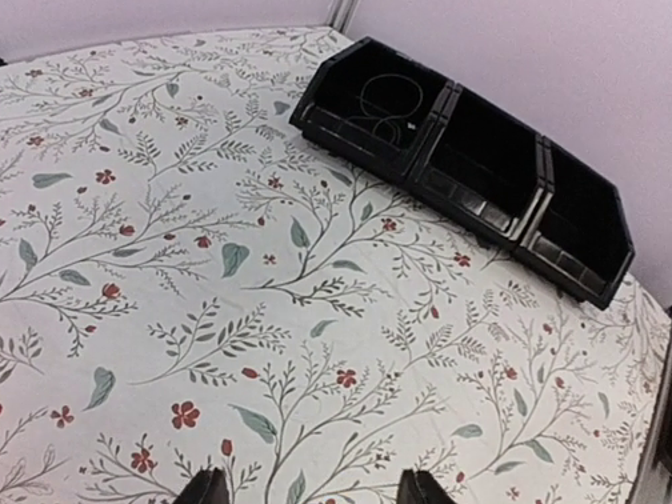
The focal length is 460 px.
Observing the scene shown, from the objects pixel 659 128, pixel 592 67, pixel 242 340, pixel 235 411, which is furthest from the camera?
pixel 592 67

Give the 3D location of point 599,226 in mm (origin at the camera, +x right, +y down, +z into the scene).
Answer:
(303, -31, 463)

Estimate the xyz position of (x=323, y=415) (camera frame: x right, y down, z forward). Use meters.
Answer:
(-0.007, 0.097, 0.260)

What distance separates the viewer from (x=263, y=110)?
0.457 m

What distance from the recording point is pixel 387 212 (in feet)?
1.350

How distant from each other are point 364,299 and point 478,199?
155 millimetres

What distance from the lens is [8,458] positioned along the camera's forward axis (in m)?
0.173

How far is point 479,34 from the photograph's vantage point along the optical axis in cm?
61.5

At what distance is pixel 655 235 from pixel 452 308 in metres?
0.415

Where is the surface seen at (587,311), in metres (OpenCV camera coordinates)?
(0.267, 0.061, 0.431)

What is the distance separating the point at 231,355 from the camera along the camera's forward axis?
0.265 metres

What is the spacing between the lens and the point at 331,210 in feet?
1.272

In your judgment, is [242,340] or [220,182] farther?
[220,182]

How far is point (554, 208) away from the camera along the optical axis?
0.528 meters

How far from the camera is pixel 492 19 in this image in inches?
23.32

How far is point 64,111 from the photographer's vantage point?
0.356 m

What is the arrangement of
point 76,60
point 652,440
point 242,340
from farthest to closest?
point 76,60
point 652,440
point 242,340

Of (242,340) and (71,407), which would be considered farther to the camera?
(242,340)

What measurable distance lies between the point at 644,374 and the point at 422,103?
0.402 metres

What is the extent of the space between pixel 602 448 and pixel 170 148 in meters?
0.450

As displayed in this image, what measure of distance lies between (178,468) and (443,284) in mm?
254

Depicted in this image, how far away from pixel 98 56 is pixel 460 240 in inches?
17.27
